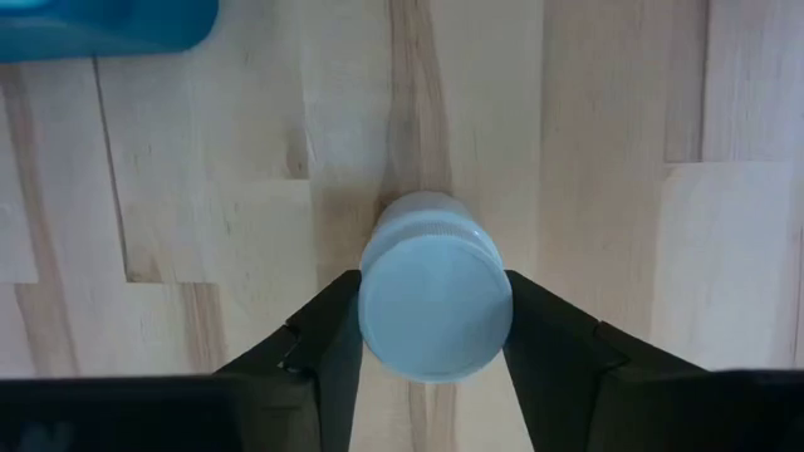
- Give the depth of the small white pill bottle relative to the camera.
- It's 93 mm away.
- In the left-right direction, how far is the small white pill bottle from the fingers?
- About 3 mm to the left.
